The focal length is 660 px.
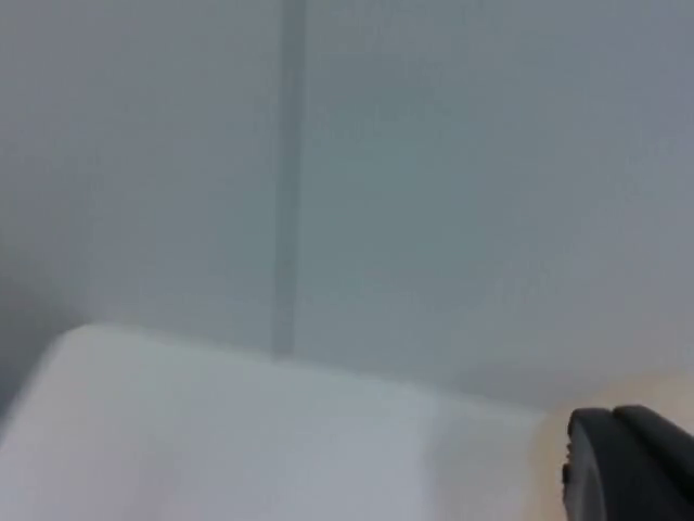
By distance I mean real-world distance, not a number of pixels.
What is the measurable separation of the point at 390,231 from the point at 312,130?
0.110m

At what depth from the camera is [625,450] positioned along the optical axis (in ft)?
0.320

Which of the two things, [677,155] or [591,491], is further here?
[677,155]

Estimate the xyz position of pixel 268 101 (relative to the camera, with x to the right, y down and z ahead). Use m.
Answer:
(-0.061, -0.126, 0.490)

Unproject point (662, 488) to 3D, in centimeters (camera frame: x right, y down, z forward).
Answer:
(4.0, 2.8, 8.7)

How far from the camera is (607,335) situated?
23.74 inches

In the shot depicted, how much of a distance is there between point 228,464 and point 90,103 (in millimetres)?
315

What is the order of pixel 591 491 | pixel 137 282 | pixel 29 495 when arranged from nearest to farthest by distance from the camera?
pixel 591 491 → pixel 29 495 → pixel 137 282

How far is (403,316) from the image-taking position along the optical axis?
61.9 cm

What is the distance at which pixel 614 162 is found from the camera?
491 mm

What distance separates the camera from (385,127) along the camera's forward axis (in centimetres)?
49.4

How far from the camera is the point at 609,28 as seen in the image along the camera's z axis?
1.415 feet

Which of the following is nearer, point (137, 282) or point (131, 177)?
point (131, 177)

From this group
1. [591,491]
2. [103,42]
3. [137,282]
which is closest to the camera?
[591,491]

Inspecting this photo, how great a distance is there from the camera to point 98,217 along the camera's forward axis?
0.585 meters

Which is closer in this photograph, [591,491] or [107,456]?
[591,491]

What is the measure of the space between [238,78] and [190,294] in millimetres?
234

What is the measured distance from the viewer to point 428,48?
45.2 centimetres

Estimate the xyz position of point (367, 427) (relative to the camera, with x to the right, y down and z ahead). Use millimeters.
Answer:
(15, 146, 630)

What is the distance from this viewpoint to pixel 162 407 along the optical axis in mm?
614

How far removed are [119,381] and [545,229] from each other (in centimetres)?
41.0

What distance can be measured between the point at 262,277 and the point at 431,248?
0.157m

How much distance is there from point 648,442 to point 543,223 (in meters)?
0.451
